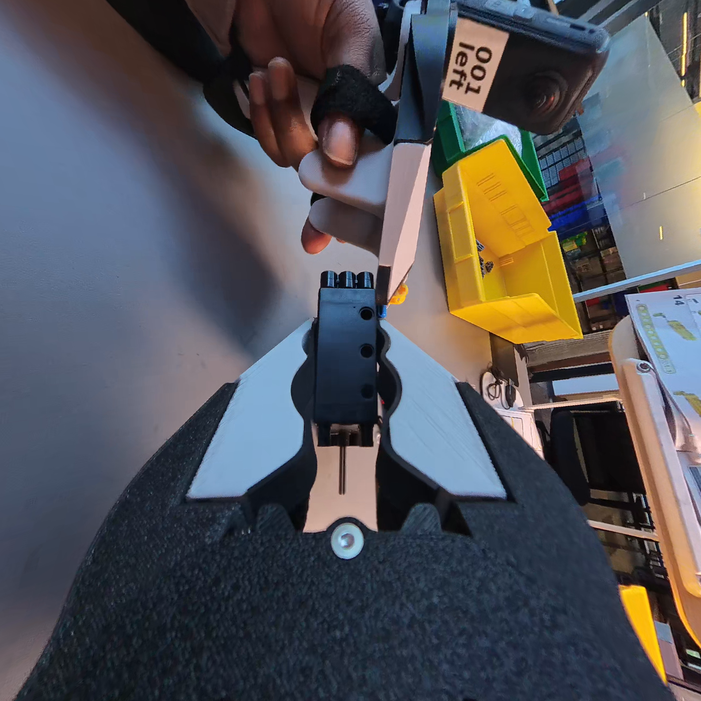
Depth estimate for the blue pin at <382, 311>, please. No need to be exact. Looks like 14 cm.
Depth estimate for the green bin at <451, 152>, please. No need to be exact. Looks like 42 cm.
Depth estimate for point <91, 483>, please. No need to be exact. Looks like 12 cm.
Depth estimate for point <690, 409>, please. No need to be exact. Looks like 28 cm.
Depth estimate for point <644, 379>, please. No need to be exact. Looks like 30 cm.
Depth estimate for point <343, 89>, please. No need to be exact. Looks like 12 cm.
